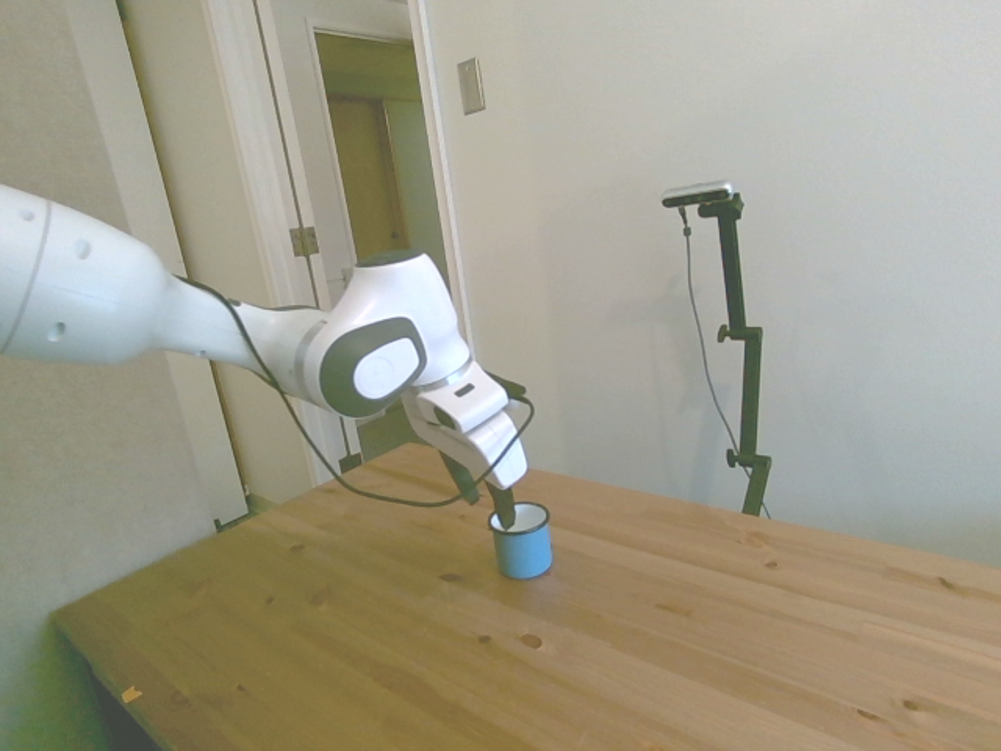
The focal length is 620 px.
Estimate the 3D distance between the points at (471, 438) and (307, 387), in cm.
16.6
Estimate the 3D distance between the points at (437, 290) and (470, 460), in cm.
19.2
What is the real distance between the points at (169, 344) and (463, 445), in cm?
29.8
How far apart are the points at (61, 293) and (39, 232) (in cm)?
5.9
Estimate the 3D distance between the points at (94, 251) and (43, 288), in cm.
3.9
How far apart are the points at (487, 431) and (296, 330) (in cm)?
21.0
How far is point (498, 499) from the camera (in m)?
0.708
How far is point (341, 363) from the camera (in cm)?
54.4
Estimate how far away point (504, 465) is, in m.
0.632
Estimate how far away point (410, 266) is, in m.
0.589
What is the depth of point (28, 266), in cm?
41.0
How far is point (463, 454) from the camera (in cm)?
68.4
